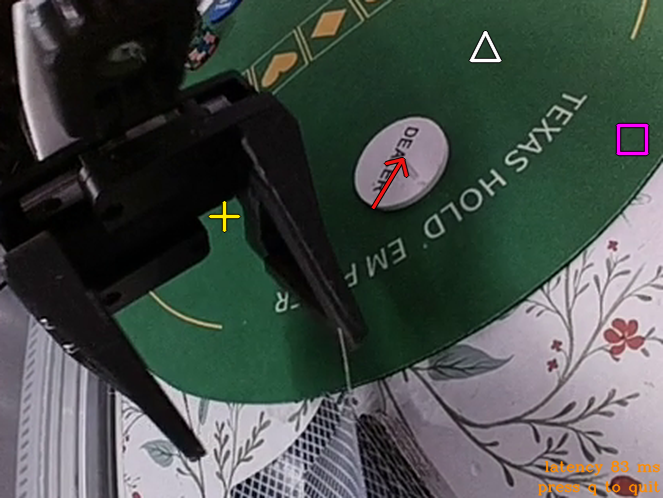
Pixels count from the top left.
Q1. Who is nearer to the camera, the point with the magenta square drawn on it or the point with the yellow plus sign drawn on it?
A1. The point with the magenta square drawn on it.

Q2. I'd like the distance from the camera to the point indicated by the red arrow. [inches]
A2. 9.2 inches.

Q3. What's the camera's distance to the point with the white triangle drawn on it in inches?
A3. 9.4 inches.

